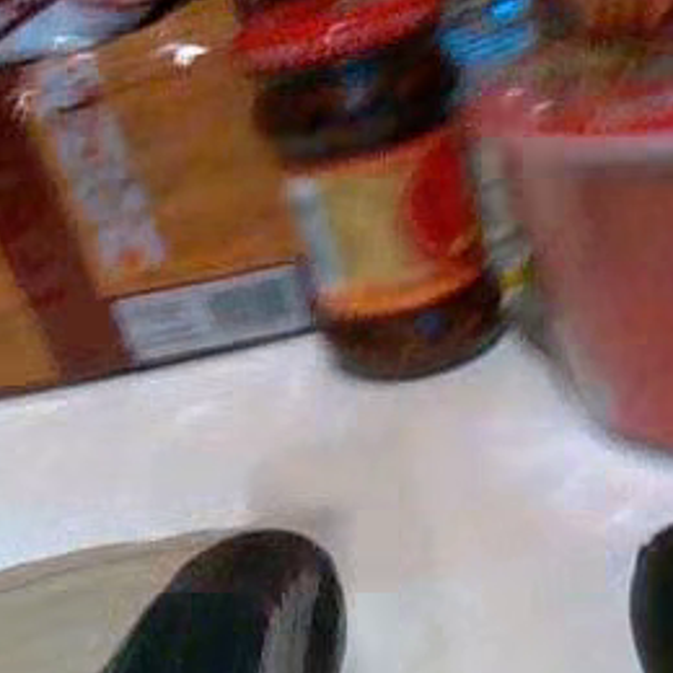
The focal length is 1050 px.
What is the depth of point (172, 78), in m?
0.337
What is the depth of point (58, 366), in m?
0.397
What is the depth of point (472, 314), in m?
0.336
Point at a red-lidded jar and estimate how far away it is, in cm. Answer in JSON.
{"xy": [350, 66], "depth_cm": 29.3}
